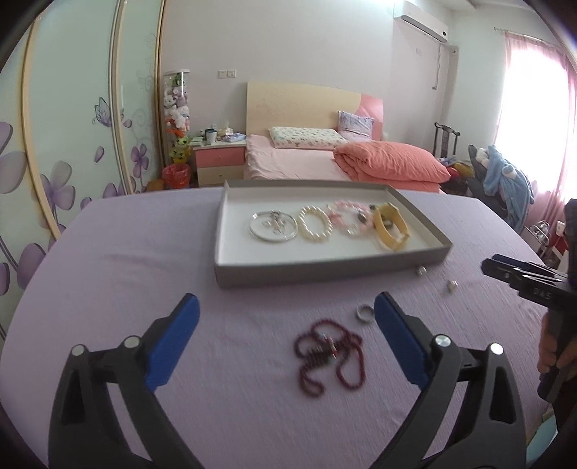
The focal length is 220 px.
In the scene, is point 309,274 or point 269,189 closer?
point 309,274

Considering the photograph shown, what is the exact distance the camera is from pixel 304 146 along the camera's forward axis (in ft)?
5.649

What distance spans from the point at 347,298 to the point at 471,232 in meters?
0.384

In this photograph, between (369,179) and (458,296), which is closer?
(458,296)

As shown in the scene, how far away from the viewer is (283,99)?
1835mm

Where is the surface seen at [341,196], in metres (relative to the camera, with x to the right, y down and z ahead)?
(0.103, -0.074, 0.411)

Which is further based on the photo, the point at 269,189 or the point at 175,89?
the point at 175,89

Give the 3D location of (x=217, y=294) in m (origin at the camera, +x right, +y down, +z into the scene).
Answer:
(-0.073, 0.062, 0.218)

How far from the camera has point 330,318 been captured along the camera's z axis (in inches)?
8.08

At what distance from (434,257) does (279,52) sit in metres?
2.227

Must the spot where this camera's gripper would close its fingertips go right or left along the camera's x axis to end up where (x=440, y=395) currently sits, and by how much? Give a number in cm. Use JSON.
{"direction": "right", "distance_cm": 4.4}

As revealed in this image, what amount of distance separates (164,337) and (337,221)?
29.6 cm

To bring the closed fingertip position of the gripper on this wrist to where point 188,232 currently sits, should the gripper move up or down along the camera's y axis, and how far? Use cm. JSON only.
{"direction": "up", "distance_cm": 3.9}

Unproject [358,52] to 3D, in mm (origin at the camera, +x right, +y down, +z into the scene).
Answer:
(752, -1937, 1657)

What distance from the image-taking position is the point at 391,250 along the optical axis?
0.961ft

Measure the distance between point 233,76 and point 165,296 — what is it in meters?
2.157

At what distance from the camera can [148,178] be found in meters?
1.587

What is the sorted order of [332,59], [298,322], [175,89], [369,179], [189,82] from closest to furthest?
1. [298,322]
2. [369,179]
3. [175,89]
4. [189,82]
5. [332,59]

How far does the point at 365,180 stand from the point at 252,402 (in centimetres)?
127.1

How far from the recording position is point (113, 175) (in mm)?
1055

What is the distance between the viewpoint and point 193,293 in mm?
216

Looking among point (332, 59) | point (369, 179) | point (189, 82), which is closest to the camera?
point (369, 179)

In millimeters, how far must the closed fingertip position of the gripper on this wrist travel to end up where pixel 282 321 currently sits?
84

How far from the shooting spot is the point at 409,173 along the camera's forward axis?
114.8 cm

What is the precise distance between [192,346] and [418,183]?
1.455 m

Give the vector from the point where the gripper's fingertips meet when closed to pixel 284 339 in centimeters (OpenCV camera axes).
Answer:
(-0.3, 5.9, 5.4)

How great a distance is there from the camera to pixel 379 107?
2.019 meters
